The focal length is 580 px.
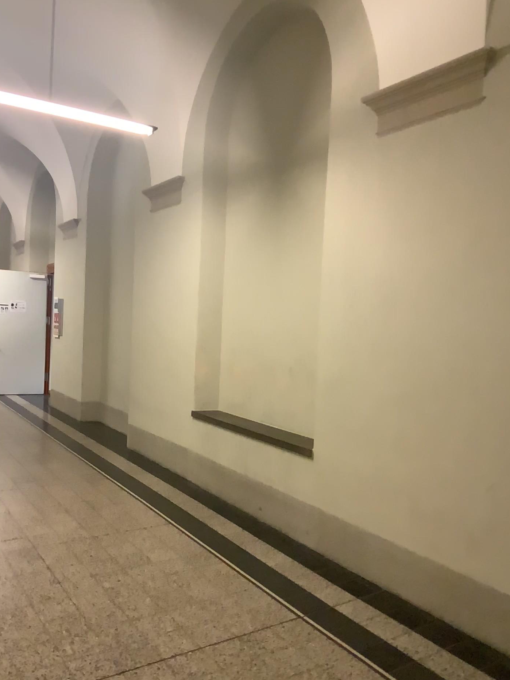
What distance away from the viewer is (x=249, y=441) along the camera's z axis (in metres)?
4.86

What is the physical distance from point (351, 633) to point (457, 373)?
1.47m

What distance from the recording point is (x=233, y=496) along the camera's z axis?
4.99 metres

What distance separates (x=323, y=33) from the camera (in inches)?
173

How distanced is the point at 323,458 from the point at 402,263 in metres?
1.47

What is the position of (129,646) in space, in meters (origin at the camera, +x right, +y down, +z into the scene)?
(-0.60, 1.47, 2.79)

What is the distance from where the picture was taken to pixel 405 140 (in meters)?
3.49

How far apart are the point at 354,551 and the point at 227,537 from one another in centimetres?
93

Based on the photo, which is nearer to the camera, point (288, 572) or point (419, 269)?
point (419, 269)

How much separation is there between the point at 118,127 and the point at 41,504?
3019 millimetres

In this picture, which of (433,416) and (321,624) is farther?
(433,416)

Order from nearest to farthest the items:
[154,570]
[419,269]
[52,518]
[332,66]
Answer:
[419,269], [154,570], [332,66], [52,518]

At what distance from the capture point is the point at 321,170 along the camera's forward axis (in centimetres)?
459

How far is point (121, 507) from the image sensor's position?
15.5ft

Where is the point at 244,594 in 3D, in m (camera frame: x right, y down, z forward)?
(-0.06, 1.47, 3.37)

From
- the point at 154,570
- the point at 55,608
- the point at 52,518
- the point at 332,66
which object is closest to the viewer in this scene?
the point at 55,608

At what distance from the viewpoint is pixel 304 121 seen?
472 cm

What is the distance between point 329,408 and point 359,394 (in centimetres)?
31

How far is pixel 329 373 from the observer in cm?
402

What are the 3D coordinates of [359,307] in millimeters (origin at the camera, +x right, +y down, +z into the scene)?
(685, -214, 3810)

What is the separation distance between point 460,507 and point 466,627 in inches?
24.6

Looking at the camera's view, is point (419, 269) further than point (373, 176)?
No

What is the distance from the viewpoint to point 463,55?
3168 millimetres
